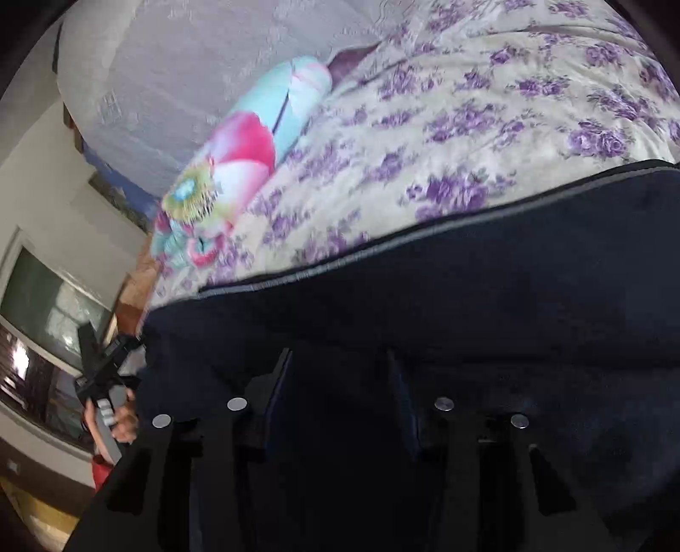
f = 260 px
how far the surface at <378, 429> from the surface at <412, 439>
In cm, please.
I get 3.8 centimetres.
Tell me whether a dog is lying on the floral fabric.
No, there is no dog on the floral fabric.
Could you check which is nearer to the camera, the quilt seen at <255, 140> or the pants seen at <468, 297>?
The pants sits closer.
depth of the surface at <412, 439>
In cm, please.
Close to 6.8 centimetres.
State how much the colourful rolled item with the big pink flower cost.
The photo can't show what the colourful rolled item cost, so I can't tell.
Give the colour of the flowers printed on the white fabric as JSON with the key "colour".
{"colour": "purple"}
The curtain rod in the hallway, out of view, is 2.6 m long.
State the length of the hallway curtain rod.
2.6 m
